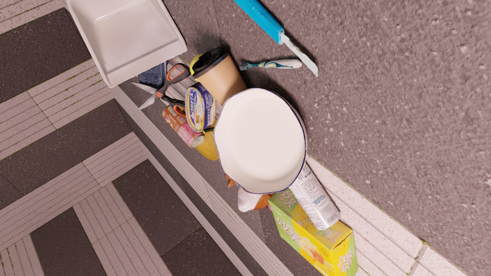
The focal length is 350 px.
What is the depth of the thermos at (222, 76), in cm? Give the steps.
Edge pixels: (198, 54), (223, 104)
Actual span across the line of sight: about 11.6 cm
Span in the image = sqrt((223 - 198)^2 + (104 - 54)^2) = 56 px
Distance = focal length * actual span / span in the image = 350 * 11.6 / 56 = 72.5 cm
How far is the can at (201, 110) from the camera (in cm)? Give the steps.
Edge pixels: (198, 82), (198, 132)
Actual span across the line of sight: about 13.6 cm
Span in the image = 132 - 82 = 50 px
Distance = focal length * actual span / span in the image = 350 * 13.6 / 50 = 95.2 cm
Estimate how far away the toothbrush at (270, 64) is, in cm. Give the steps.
Edge pixels: (240, 65), (302, 63)
Actual span across the line of sight: about 11.0 cm
Span in the image = sqrt((302 - 240)^2 + (65 - 63)^2) = 62 px
Distance = focal length * actual span / span in the image = 350 * 11.0 / 62 = 62.1 cm
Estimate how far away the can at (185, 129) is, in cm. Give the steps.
Edge pixels: (162, 111), (200, 144)
Actual span across the line of sight: about 15.4 cm
Span in the image = sqrt((200 - 162)^2 + (144 - 111)^2) = 50 px
Distance = focal length * actual span / span in the image = 350 * 15.4 / 50 = 107.8 cm
